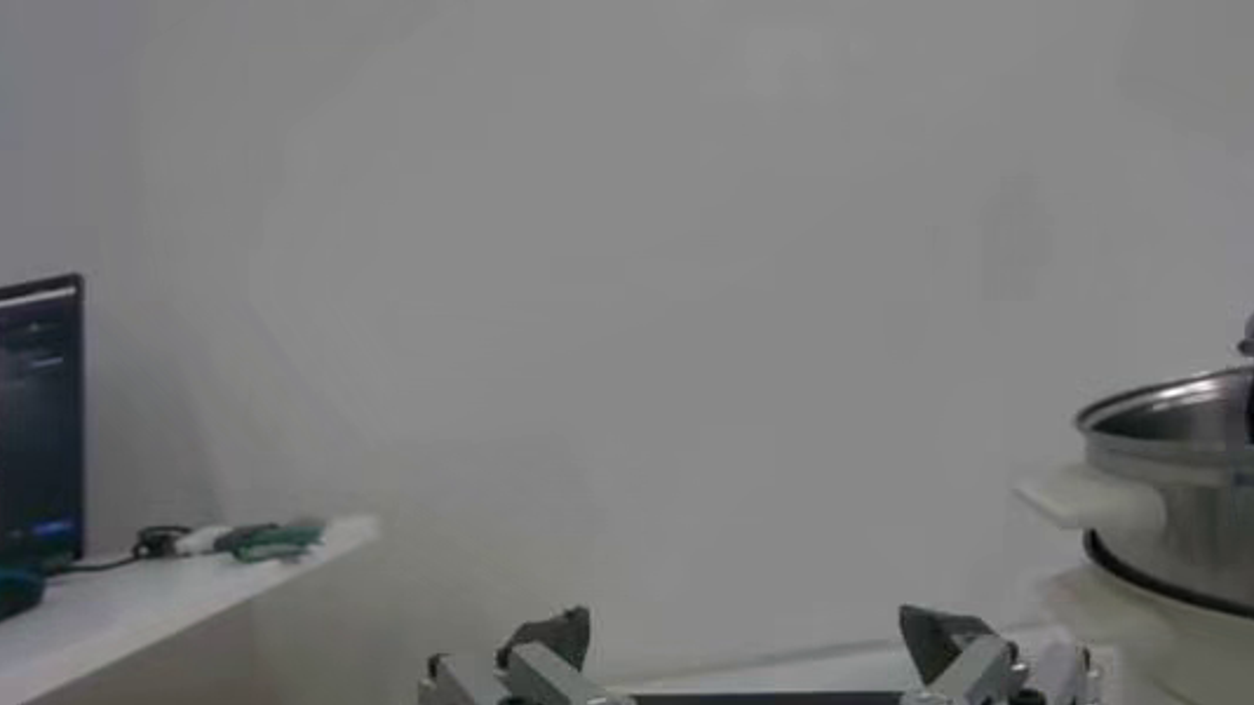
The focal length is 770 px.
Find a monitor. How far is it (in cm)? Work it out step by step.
Location: (12, 419)
Endpoints: (16, 285), (16, 536)
Span in the image = 536 - 285 = 251 px
True span ~ 21.8 cm
Distance = focal length * true span / span in the image = 770 * 21.8 / 251 = 66.9 cm
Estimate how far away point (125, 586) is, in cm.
49.4
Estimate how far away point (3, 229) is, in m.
0.749
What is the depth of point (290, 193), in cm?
71.6
